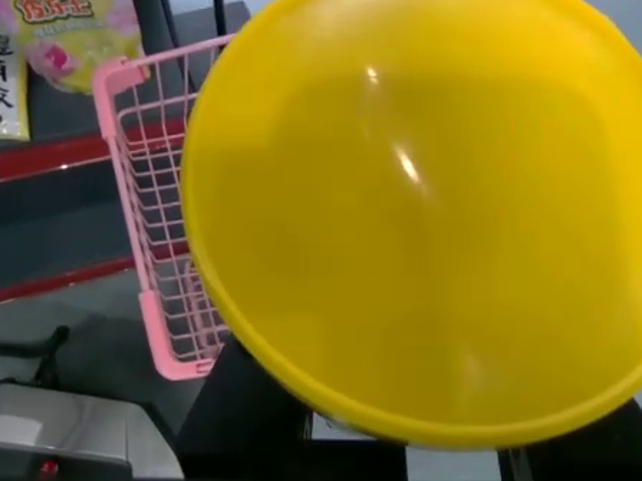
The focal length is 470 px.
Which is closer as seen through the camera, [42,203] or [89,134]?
[89,134]

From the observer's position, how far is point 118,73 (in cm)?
46.3

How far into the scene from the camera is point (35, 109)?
664 millimetres

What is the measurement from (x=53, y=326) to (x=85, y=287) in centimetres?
10.2

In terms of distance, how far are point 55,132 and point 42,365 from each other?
23.06 inches

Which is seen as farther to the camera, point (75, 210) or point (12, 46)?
point (75, 210)

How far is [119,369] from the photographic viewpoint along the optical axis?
106.8cm

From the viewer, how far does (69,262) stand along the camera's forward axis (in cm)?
99.6

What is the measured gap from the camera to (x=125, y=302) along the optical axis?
3.568ft

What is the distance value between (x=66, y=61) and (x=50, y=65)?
2.2 cm

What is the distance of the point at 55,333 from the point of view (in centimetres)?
105.7

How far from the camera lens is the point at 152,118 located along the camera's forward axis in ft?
2.215

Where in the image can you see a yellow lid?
[443, 208]

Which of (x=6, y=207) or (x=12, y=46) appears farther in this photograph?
(x=6, y=207)

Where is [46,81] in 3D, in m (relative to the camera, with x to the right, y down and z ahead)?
(-0.372, -0.218, 0.675)

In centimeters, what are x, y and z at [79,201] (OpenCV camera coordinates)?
(-49.4, -8.0, 102.0)

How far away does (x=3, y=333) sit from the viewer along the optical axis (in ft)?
3.449

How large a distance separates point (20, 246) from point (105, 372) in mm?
315
